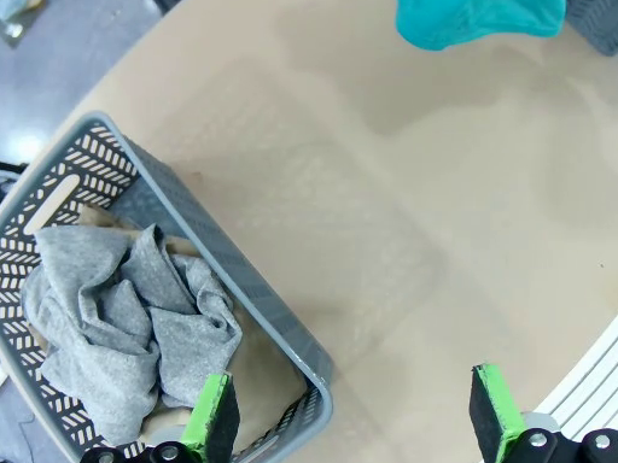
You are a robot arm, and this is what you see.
Of pixel (344, 398) and pixel (52, 229), the lower depth value goes to pixel (52, 229).
Between pixel (371, 289) and pixel (128, 19), the one that lies farther from the camera is pixel (128, 19).
By my estimate, pixel (146, 215) is 0.435m from the camera.
The camera's distance to pixel (519, 146) comes out to 0.389m.
